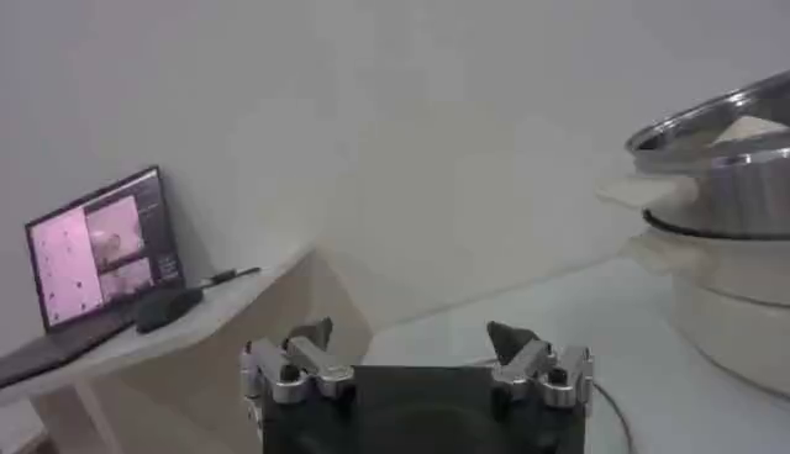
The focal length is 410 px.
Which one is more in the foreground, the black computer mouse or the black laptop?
The black computer mouse.

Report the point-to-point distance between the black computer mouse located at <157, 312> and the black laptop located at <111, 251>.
38.4 centimeters.

